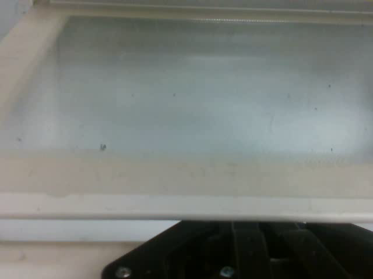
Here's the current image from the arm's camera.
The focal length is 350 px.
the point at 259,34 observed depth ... 14.4in
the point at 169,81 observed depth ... 13.7in
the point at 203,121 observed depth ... 13.3in
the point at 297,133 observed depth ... 13.3in
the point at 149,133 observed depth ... 13.1in
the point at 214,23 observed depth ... 14.4in
